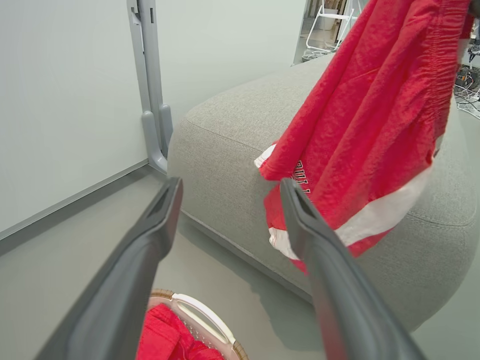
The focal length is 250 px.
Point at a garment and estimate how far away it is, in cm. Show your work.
Location: (356, 146)
Opposite edges: (327, 68), (438, 147)
Size in pixels = √((438 − 327)² + (147 − 68)²) = 136 px
Actual size ≈ 13.4 cm
Distance = focal length × actual size ÷ size in pixels = 250 × 13.4 ÷ 136 = 24.6 cm
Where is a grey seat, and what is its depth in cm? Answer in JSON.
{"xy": [416, 265], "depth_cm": 32.1}
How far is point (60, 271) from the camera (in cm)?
57.0
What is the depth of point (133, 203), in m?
0.764
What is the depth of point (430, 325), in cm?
51.1
